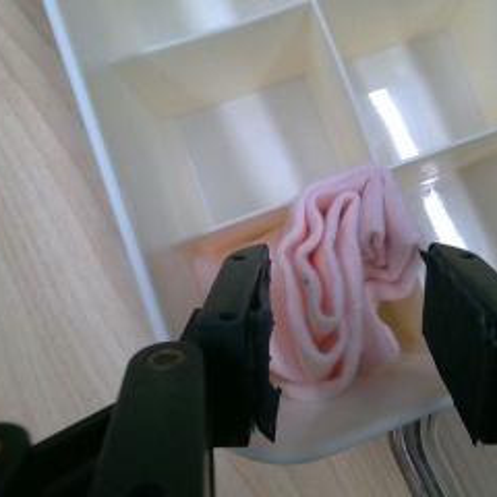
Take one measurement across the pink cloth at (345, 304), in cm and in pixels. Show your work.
Actual size ≈ 5.6 cm
Endpoints: (332, 176), (354, 380)
Size in pixels = sqrt((354 - 332)^2 + (380 - 176)^2) = 205 px
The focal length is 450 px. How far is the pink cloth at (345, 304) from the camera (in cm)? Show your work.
Distance = focal length * actual size / size in pixels = 450 * 5.6 / 205 = 12.3 cm
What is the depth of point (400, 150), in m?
0.183
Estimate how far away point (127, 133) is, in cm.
12.5
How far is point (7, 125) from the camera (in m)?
0.178
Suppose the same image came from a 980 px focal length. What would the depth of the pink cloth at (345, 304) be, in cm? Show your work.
Distance = focal length * actual size / size in pixels = 980 * 5.6 / 205 = 26.8 cm
